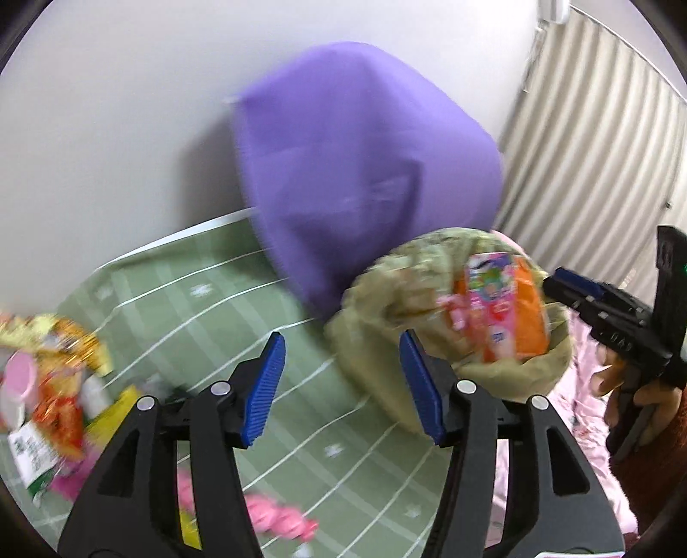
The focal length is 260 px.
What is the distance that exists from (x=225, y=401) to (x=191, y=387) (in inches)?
6.42

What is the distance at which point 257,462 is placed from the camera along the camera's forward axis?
166mm

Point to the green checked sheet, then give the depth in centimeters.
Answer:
[193, 309], 21.5 centimeters

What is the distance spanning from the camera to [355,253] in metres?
0.337

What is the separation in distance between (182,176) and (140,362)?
7.65 inches

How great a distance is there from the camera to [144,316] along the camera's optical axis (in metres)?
0.192

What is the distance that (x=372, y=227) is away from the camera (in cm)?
33.3

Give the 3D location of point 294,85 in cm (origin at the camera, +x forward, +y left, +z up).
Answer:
(22.7, 5.2, 20.6)

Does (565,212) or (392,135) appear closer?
(392,135)

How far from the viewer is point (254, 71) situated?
8.32 inches

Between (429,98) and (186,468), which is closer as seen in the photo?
(186,468)

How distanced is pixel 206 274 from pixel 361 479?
0.241 meters

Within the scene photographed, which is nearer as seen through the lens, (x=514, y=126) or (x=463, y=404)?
(x=463, y=404)

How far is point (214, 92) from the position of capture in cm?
20.0

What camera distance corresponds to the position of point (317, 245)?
1.004ft

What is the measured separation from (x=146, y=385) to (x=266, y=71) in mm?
341

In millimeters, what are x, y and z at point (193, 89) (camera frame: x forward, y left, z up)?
(184, 151, 190)

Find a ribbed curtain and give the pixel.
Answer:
(601, 150)

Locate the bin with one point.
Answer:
(387, 266)

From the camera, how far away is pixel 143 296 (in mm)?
198
